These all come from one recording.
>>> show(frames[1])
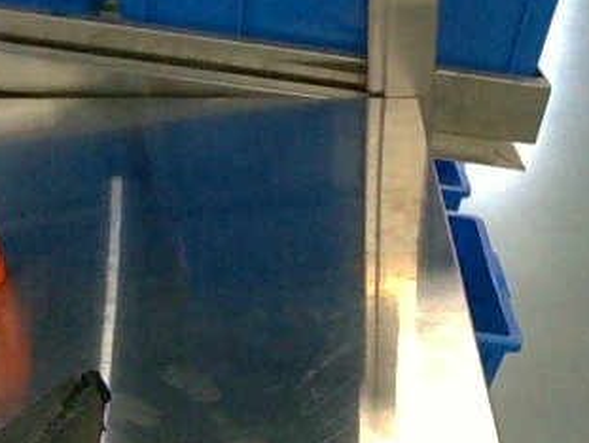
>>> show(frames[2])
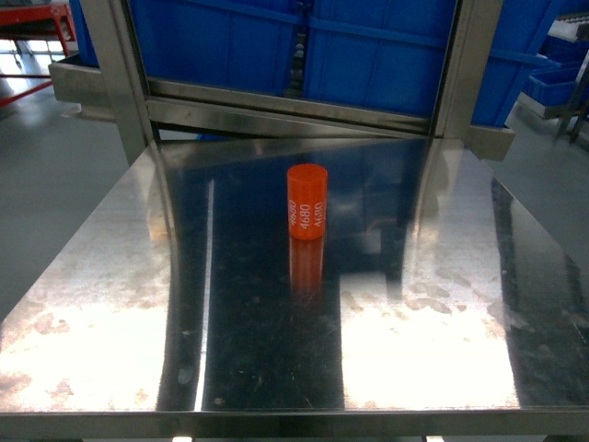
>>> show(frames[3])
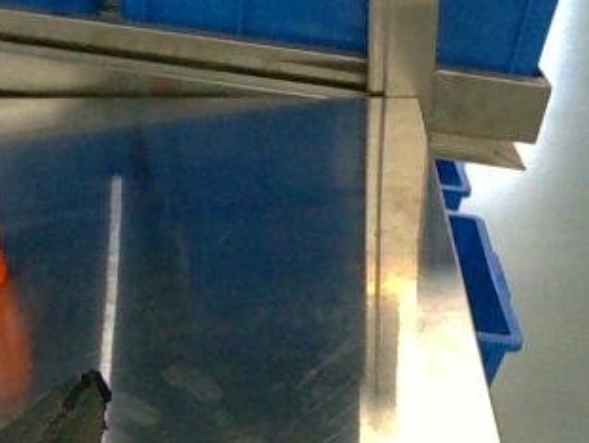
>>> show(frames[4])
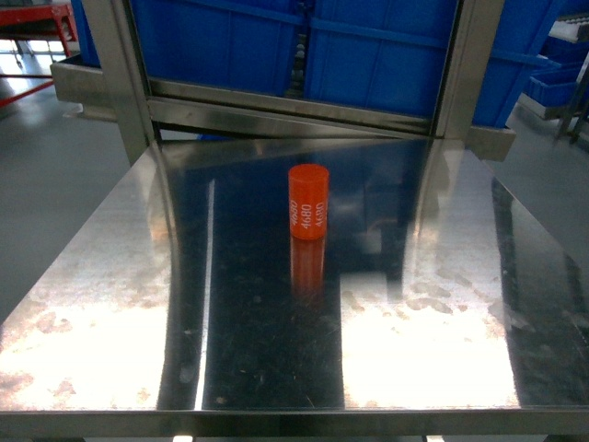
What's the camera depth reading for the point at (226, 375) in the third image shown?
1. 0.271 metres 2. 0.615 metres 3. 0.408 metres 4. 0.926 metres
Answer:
3
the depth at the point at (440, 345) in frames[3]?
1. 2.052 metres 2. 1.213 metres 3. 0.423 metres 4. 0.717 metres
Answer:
3
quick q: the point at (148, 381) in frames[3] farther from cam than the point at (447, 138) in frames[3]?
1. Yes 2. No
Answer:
2
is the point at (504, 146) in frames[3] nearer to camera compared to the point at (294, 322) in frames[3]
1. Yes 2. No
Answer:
2
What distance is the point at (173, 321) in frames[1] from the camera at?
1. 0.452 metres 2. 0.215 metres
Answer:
1
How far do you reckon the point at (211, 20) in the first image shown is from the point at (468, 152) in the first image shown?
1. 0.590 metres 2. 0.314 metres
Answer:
2
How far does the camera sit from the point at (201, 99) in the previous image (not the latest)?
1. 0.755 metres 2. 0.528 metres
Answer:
1
